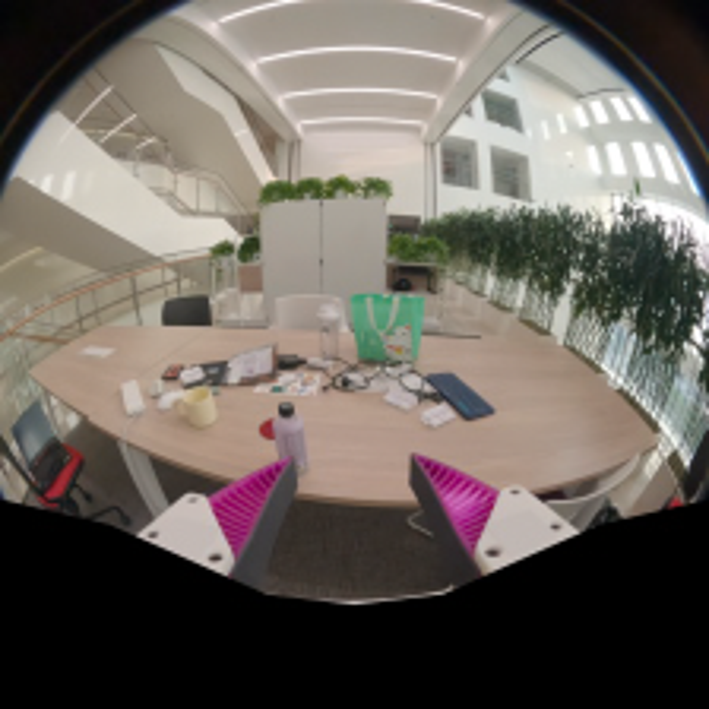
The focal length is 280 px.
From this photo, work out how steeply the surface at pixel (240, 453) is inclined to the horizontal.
0°

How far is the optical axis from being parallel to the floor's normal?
66°

